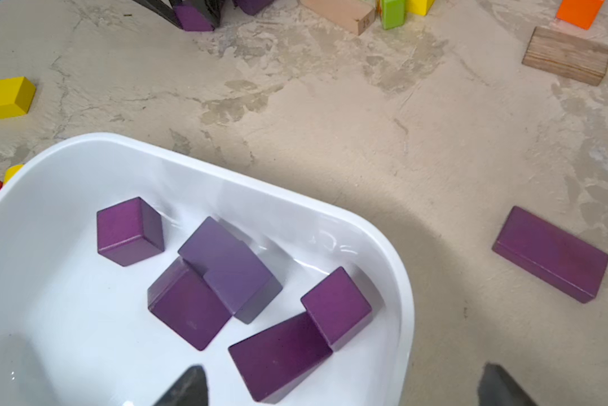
Teleop here, how wide is the purple brick seen at [533, 244] so I can set the jaws? No need to be exact. Spell it out. -> three centimetres
How far does the camera sit from the purple brick seen at [533, 244]? No need to be exact. Spell it out. -> twenty-three centimetres
